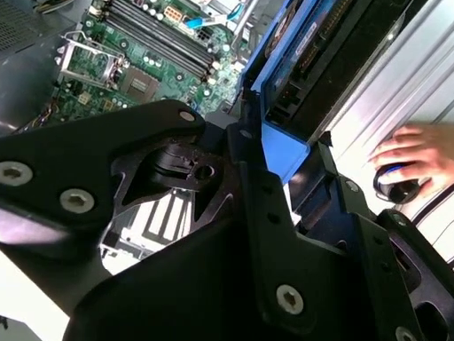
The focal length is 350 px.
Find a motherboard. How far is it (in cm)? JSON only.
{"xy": [132, 53], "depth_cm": 42.6}
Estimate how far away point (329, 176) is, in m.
0.131
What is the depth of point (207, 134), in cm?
11.4
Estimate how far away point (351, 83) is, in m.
0.138
